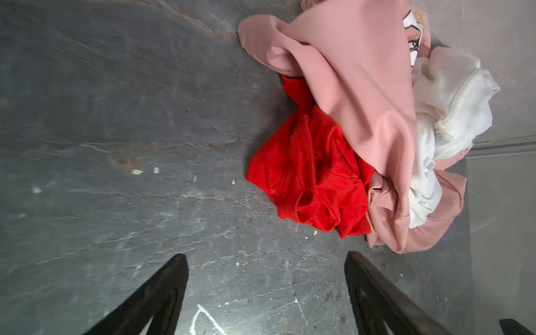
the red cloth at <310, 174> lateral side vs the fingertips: right
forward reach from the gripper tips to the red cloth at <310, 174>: 10 centimetres
